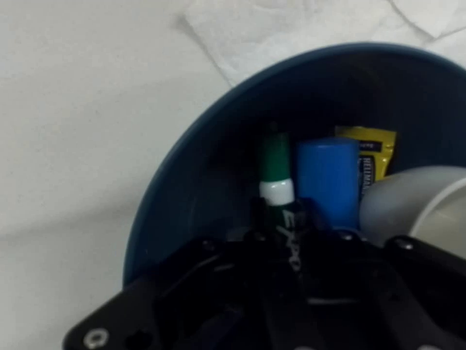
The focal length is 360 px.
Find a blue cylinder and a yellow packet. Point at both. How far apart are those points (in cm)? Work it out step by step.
Blue cylinder: pixel (326, 157), depth: about 14.8 cm
Yellow packet: pixel (375, 139), depth: about 16.6 cm
Gap in the image plane: about 3.0 cm
Depth gap = 16.6 - 14.8 = 1.8 cm
Total distance = sqrt(gap in the image plane^2 + depth gap^2) = sqrt(3.0^2 + 1.8^2) = 3.5 cm
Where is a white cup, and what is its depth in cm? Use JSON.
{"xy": [451, 205], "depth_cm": 15.2}
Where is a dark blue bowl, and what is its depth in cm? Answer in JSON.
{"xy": [209, 190], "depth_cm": 17.2}
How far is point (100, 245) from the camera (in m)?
0.180
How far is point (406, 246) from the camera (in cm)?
11.8
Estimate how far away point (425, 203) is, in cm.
13.5
